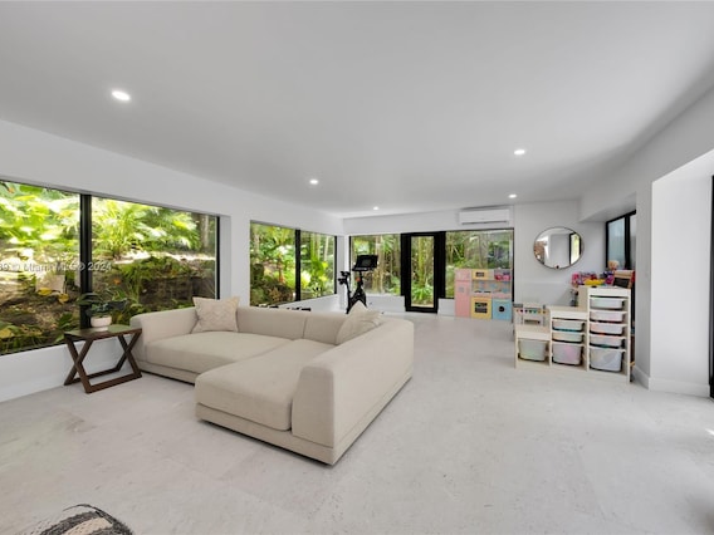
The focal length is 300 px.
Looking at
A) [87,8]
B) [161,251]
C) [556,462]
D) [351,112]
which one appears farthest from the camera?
[161,251]

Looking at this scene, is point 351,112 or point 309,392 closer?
point 309,392

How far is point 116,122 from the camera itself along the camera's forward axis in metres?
2.53

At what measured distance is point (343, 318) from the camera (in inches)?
122

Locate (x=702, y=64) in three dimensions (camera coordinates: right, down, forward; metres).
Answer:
(2.07, -1.22, 1.83)

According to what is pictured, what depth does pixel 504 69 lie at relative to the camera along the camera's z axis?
73.1 inches

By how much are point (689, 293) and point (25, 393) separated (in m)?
6.03

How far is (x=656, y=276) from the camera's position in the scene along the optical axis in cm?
280

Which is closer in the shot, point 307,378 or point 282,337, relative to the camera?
point 307,378

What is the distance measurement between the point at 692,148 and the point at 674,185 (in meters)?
0.58

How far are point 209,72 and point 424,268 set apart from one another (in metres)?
6.10

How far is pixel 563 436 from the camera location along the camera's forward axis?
81.6 inches

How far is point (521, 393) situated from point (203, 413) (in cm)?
269

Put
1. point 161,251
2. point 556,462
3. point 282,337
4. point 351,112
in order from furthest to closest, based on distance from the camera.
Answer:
point 161,251 > point 282,337 > point 351,112 > point 556,462

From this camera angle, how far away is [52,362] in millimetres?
2855

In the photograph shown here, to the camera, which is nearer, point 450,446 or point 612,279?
point 450,446

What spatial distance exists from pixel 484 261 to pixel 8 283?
7298 millimetres

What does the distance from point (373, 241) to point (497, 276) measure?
9.89 ft

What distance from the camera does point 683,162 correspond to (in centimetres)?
241

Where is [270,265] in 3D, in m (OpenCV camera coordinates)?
(-1.68, -0.04, 5.79)

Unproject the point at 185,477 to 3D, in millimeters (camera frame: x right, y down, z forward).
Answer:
(-964, 1179, 1663)

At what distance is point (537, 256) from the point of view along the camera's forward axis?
19.9 feet

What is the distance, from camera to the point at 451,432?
212 cm
